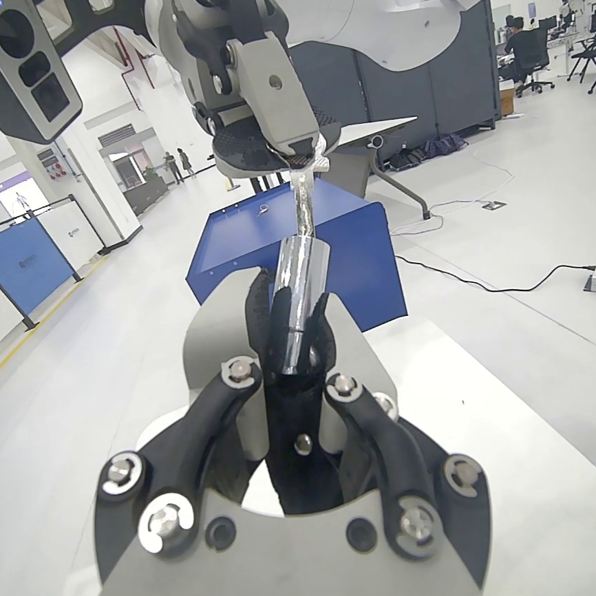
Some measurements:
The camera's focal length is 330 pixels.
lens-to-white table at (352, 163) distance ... 238cm.
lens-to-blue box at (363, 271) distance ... 68cm.
